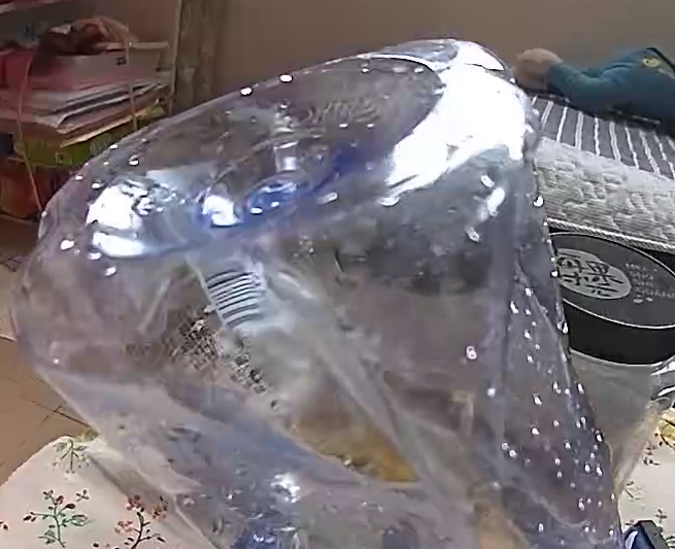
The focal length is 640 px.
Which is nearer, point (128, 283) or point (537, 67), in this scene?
point (128, 283)

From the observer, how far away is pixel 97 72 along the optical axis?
102.4 centimetres

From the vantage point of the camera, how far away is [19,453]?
690 mm

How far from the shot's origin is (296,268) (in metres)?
0.067

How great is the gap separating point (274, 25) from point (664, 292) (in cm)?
112.1

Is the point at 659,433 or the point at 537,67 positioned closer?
the point at 659,433

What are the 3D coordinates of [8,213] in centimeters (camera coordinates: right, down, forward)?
(-69.0, -14.9, 120.4)

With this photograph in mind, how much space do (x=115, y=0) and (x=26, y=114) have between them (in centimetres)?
35.7

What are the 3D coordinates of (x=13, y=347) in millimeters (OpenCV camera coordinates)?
(-491, 89, 866)

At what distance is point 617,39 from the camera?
1.006m

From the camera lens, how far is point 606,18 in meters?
0.998

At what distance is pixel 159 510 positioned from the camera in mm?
333

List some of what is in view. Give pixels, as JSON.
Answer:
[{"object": "clear crumpled plastic bottle", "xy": [341, 354]}]

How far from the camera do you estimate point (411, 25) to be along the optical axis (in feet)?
3.740

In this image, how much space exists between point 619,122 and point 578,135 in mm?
171

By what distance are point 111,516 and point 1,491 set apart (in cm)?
7.9

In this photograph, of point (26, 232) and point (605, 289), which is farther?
point (26, 232)

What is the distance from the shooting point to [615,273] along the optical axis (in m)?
0.299
